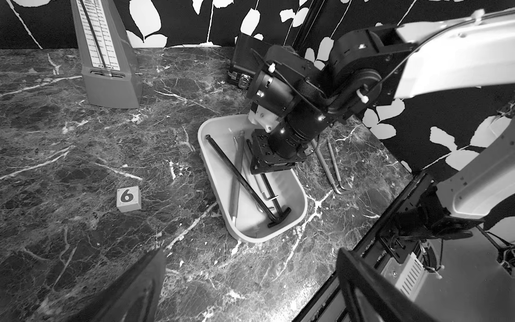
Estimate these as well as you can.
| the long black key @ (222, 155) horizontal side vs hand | Left |
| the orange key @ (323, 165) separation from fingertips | 43 centimeters |
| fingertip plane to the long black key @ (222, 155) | 26 centimeters |
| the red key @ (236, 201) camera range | 35 centimeters |
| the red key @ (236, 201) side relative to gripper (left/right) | Left |
